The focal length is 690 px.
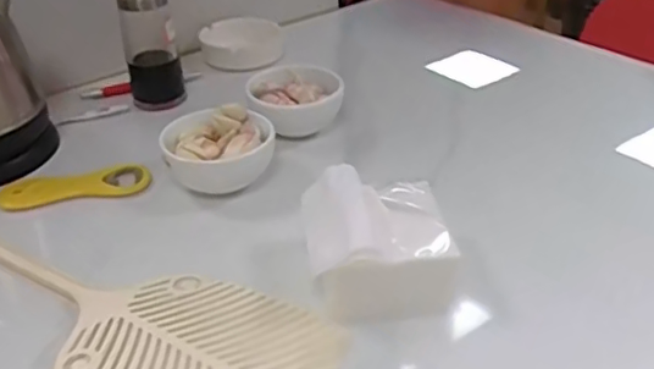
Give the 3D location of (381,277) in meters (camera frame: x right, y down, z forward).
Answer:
(0.035, 0.061, 0.449)

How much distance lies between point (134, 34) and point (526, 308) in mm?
487

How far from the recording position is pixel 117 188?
622 mm

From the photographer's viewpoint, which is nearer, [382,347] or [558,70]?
[382,347]

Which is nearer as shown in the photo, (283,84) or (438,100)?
(283,84)

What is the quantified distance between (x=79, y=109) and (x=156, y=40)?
0.418ft

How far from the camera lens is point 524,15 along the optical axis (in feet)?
8.395

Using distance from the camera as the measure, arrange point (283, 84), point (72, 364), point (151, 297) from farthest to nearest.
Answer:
point (283, 84) > point (151, 297) > point (72, 364)

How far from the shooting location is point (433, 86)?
0.793m

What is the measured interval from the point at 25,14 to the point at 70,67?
0.098 m

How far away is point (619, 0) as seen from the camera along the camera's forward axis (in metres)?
0.950

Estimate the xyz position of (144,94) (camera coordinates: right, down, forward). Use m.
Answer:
(-0.199, -0.098, 0.750)

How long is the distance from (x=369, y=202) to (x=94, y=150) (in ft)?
1.211

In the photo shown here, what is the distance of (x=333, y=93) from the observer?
667mm

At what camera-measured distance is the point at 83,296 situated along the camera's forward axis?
1.621ft

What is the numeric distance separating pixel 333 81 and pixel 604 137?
0.889ft

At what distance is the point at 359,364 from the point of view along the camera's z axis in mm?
435

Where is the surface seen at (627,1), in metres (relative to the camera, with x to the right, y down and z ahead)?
(0.411, -0.249, 0.940)

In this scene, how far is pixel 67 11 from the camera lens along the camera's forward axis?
2.341 ft

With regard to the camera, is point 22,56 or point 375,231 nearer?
point 375,231

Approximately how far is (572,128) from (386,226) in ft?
1.026

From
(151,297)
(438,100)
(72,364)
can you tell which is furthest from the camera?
(438,100)

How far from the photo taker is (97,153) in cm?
72.1
